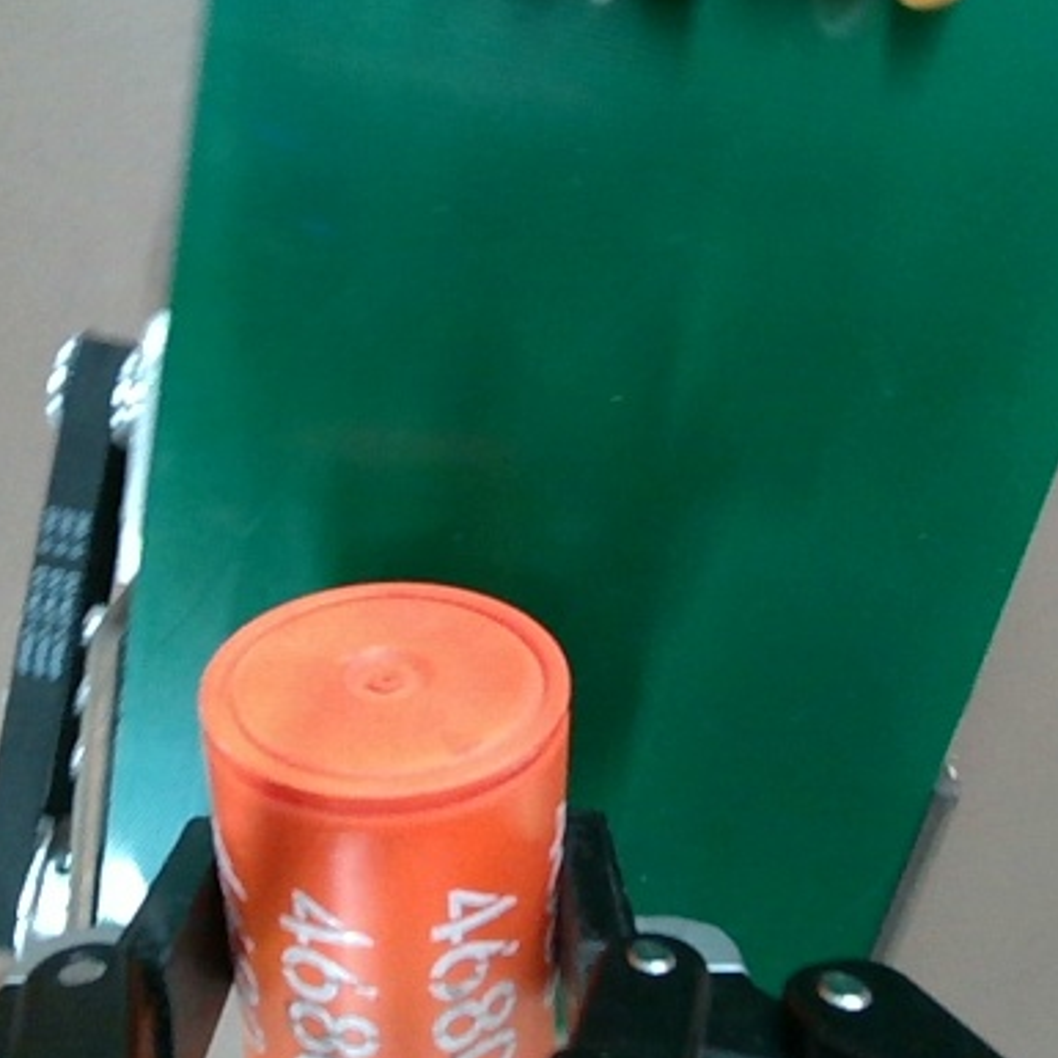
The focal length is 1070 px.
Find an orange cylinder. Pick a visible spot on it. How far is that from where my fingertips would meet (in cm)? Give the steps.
Where the fingertips would meet: pixel (398, 870), depth ≈ 16.4 cm
Orange cylinder: pixel (380, 718), depth ≈ 13.1 cm
Ahead = object depth - fingertip depth = 13.1 - 16.4 = -3.3 cm
Right of the fingertips ≈ 0.0 cm
Down from the fingertips ≈ -3.2 cm
Total distance = √(ahead² + right² + down²) = √((-3.3)² + 0.0² + (-3.2)²) = 4.6 cm
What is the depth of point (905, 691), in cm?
18.7
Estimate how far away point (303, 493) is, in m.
0.179
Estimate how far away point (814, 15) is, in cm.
15.4
